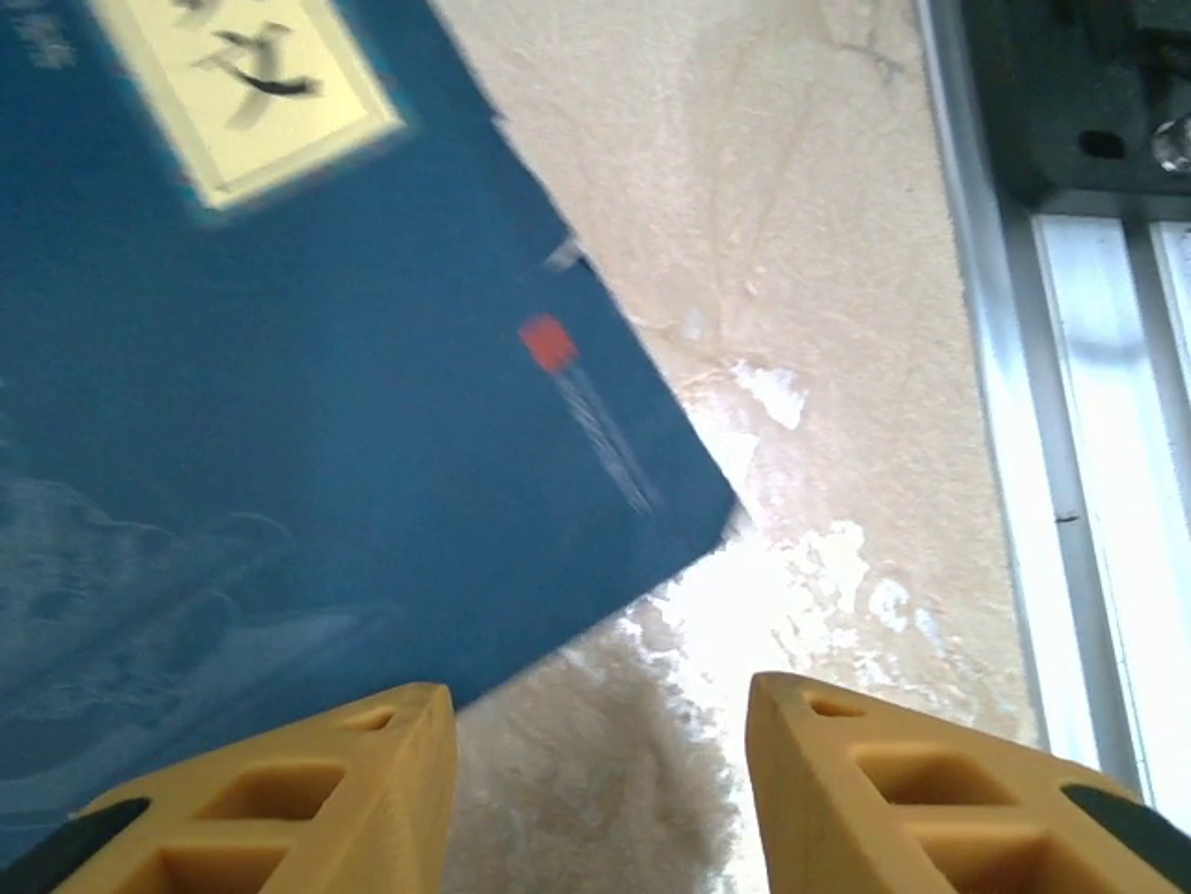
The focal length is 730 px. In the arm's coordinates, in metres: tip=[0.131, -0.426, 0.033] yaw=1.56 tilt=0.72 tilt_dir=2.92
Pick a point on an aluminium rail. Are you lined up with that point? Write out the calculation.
Aluminium rail: at (1043, 483)
Where the gripper would land if lowered straight down: (575, 696)
Gap right in the picture ~ 0.087 m
Gap up in the picture ~ 0.036 m
Picture right, in the arm's axes = (cos(yaw), sin(yaw)) = (cos(1.56), sin(1.56)) = (0.011, 1.000)
Picture up, in the arm's axes = (-sin(yaw), cos(yaw)) = (-1.000, 0.011)
Move = gap right * picture right + gap up * picture up = 0.087 * (0.011, 1.000) + 0.036 * (-1.000, 0.011) = (-0.035, 0.087) m
New position = tip + move = (0.131, -0.426) + (-0.035, 0.087) = (0.096, -0.339) m
Length of the move = sqrt((-0.035)**2 + 0.087**2) = 0.094 m
Lined up (within 0.02 m)? 0.094 >= 0.02, so no
